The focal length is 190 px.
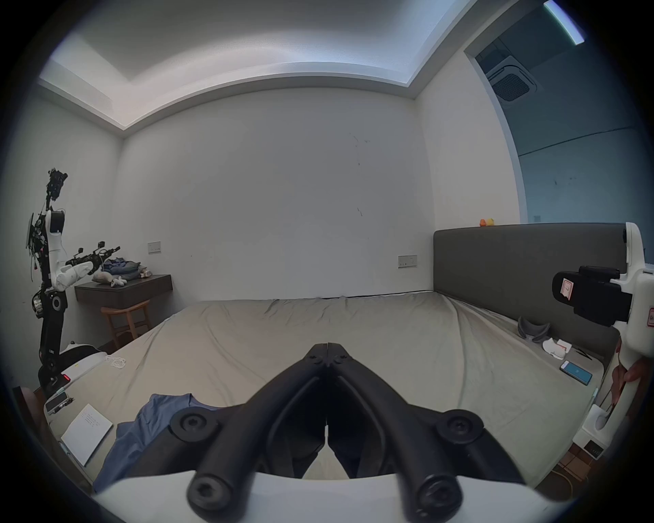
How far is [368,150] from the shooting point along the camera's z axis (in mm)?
1391

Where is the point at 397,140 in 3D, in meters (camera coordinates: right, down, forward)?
(0.611, -1.061, 1.404)

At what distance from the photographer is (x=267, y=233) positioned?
1376 mm

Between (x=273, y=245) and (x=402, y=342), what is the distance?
42.29 inches

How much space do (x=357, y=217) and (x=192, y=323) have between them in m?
1.336

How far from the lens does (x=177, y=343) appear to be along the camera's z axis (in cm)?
67.7

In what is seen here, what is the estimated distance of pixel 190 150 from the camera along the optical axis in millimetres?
1223

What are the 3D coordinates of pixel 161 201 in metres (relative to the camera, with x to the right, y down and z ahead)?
(-1.461, -0.541, 1.240)

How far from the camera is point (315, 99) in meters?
1.305

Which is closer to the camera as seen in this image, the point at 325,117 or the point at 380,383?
the point at 380,383

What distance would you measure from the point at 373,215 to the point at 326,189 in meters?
0.407

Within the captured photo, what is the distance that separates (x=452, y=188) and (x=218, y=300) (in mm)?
2036

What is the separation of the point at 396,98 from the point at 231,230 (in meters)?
1.951

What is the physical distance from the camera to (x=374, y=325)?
929 millimetres

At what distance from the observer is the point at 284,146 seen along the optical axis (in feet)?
4.337

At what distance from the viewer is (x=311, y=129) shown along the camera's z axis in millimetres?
1330

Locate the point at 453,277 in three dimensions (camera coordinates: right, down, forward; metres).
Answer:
(0.925, 0.113, 1.224)

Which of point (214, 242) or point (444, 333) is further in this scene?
point (214, 242)

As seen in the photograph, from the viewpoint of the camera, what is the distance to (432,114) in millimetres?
1203

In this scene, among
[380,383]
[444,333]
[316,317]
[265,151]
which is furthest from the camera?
[265,151]

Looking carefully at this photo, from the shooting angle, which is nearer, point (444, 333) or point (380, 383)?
point (380, 383)

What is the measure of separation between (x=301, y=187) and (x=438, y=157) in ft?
3.834

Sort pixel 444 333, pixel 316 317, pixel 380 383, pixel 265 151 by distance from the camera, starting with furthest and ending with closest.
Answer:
pixel 265 151
pixel 316 317
pixel 444 333
pixel 380 383
